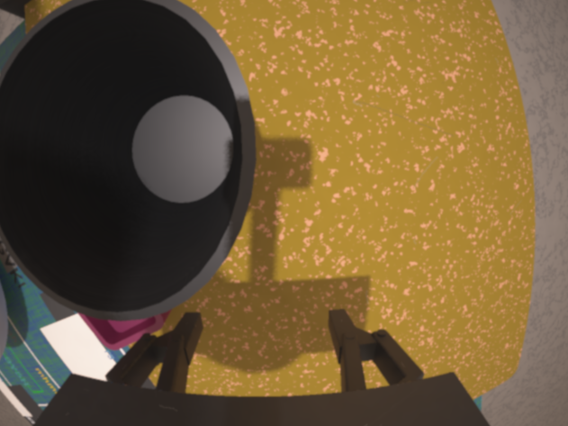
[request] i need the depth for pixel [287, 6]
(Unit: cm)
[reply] approx. 13.7 cm
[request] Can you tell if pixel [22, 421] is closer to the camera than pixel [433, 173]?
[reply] no
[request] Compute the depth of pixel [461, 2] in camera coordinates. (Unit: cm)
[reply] approx. 13.6 cm
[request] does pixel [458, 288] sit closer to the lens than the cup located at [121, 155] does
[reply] no
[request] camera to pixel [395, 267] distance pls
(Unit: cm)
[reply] approx. 17.4 cm
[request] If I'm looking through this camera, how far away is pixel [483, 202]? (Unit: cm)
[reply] approx. 16.7 cm
